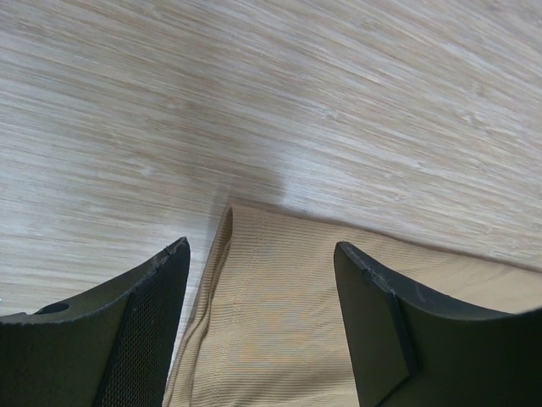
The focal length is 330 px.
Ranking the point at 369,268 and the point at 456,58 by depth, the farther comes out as the point at 456,58.
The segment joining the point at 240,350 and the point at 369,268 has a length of 13.6 centimetres.
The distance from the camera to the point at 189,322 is 19.3 centimetres.
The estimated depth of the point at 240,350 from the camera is 20.9 centimetres.
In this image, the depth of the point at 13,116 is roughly 13.6 centimetres.
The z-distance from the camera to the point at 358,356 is 11.2 centimetres.
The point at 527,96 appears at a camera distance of 20.1 centimetres.
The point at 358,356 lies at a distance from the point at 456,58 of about 16.4 centimetres.
